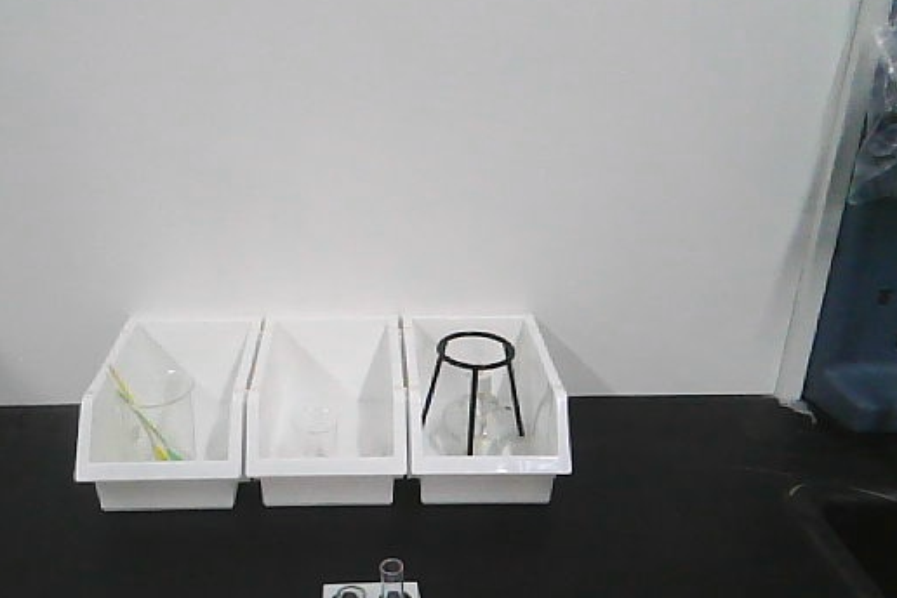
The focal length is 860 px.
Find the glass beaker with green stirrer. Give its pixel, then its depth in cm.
(164, 402), 100.4 cm
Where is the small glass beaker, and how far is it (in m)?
(313, 428), 0.957 m
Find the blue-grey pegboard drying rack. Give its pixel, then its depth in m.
(875, 362), 1.008 m
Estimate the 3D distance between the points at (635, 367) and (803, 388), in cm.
20.3
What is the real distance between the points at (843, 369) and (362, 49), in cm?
66.6
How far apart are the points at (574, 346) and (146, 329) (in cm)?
50.2
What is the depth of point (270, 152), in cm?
92.2
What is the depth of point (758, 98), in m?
0.916
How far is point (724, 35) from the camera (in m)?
0.890
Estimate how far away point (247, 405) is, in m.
0.829
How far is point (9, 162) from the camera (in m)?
0.925
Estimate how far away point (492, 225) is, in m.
0.958
